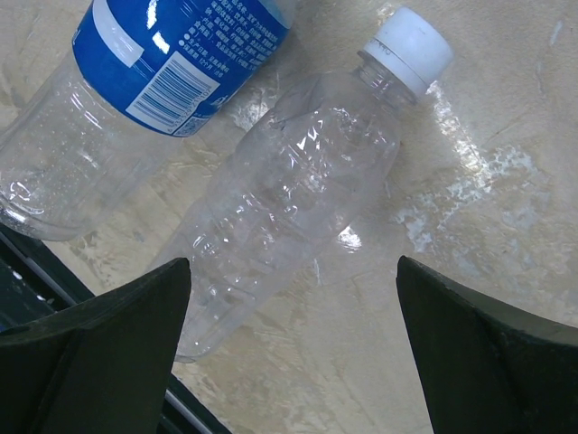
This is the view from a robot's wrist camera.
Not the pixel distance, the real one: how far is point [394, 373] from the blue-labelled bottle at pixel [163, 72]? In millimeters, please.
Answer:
around 233 millimeters
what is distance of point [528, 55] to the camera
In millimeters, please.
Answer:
around 160 millimeters
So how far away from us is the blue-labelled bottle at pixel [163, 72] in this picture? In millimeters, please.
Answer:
around 133 millimeters
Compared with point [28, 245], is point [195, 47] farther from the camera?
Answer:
no
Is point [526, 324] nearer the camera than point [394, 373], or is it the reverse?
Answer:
point [526, 324]
